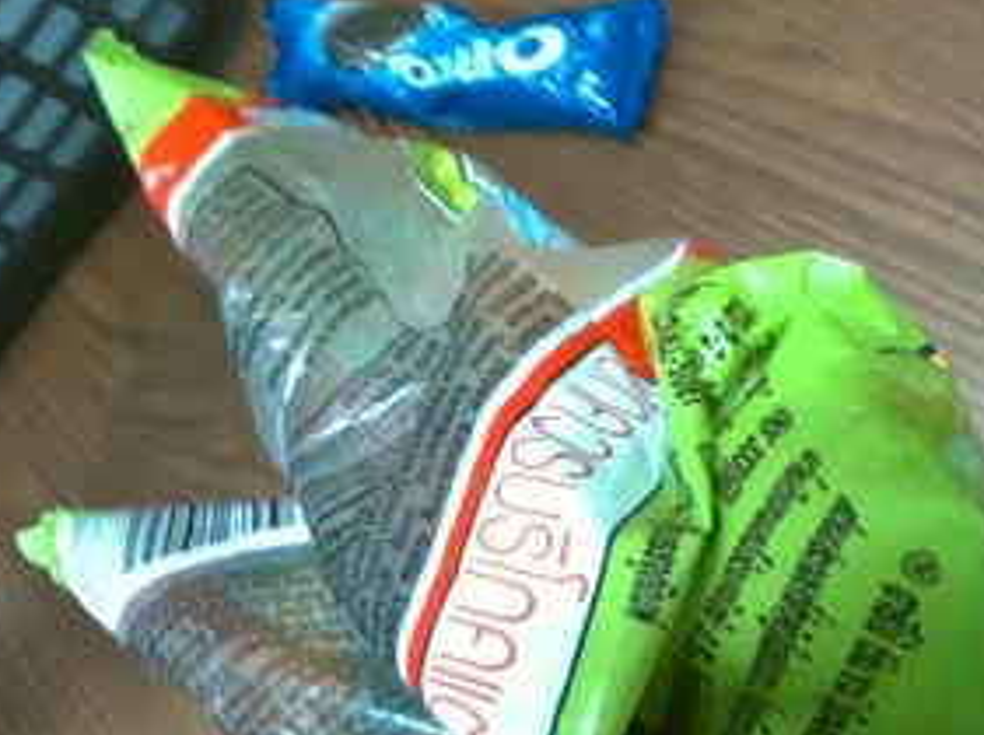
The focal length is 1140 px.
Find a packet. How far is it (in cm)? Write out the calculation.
Location: (407, 61)
Edge pixels: (466, 126), (467, 14)
Apparent span = √((467 − 466)² + (126 − 14)²) = 112 px
Real span ≈ 4.7 cm
Distance from the camera = focal length × real span / apparent span = 1140 × 4.7 / 112 = 47.8 cm
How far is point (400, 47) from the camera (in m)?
0.495
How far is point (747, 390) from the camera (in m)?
0.100
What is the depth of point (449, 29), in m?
0.488
